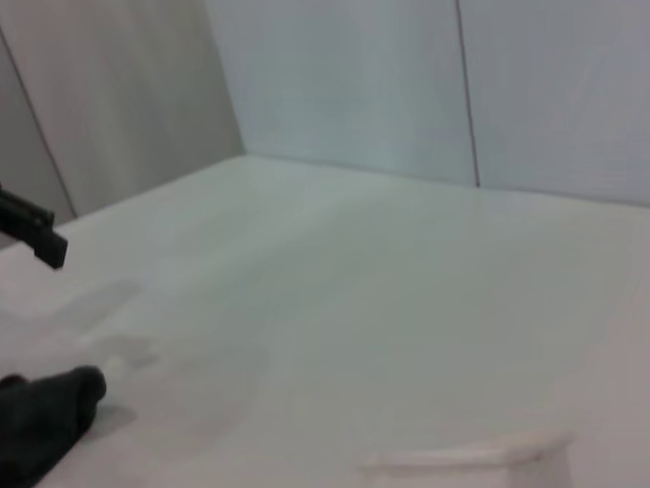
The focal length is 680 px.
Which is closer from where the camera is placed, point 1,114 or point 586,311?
point 586,311

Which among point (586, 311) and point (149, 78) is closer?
point (586, 311)

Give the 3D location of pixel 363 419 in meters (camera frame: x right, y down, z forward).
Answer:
(0.020, 0.090, 0.348)

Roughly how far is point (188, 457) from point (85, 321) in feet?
0.708

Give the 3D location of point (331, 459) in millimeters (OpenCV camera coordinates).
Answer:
(3, 103, 326)

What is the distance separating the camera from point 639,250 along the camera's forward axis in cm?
44.1

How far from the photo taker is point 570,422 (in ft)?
1.035

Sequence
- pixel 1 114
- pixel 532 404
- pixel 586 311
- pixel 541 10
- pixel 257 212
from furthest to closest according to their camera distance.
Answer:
pixel 1 114, pixel 257 212, pixel 541 10, pixel 586 311, pixel 532 404

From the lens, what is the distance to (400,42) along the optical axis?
598 millimetres

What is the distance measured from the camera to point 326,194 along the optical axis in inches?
26.52

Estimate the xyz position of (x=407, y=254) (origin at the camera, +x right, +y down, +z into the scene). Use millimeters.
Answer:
(62, 8, 513)

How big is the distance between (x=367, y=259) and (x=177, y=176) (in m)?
1.087

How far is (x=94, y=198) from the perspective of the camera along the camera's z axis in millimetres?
1904

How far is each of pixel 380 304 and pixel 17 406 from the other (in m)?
0.223

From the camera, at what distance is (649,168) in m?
0.471

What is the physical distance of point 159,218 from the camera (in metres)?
0.716

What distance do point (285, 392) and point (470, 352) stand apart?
4.18 inches

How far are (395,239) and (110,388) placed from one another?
0.241 metres

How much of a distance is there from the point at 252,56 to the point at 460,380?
532 mm

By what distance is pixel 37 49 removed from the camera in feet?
5.801

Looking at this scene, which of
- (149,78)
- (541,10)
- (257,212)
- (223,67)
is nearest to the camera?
(541,10)

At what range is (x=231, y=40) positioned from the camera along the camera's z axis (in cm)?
80.2
